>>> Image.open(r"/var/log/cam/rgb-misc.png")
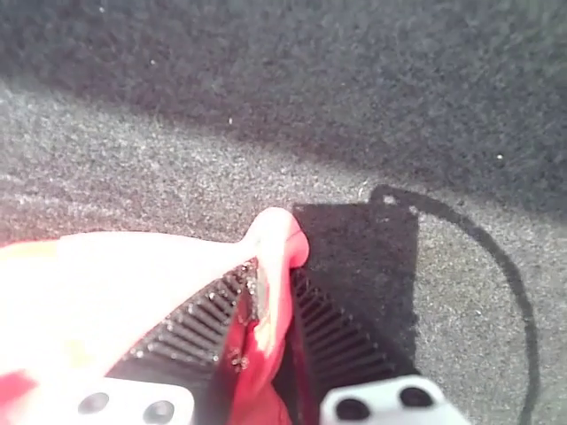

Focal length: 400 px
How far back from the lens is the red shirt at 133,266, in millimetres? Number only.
126
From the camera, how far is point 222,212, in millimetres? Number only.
132
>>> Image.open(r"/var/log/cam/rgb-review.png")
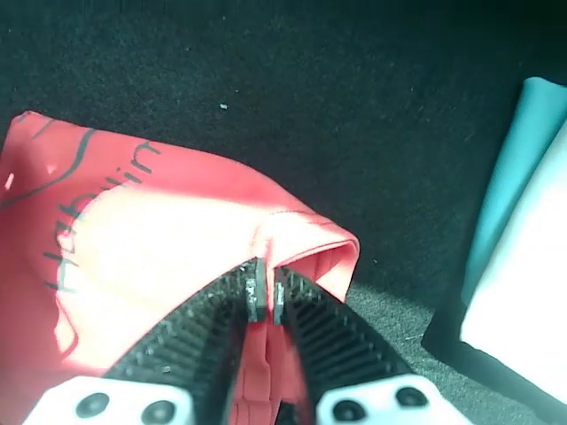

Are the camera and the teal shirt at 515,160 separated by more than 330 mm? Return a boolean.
false
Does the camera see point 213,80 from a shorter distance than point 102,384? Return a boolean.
false
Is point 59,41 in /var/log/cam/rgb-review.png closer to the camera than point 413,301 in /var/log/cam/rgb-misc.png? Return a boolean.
false
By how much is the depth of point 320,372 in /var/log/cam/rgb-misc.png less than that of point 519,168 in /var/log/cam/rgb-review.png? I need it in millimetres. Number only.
113
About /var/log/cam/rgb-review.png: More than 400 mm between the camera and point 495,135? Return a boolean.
false
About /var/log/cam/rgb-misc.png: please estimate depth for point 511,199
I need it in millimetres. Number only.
124
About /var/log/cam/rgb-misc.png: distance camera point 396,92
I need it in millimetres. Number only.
115
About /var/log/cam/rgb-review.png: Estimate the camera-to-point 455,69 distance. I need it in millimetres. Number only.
213
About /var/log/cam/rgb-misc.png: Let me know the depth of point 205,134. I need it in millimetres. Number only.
123
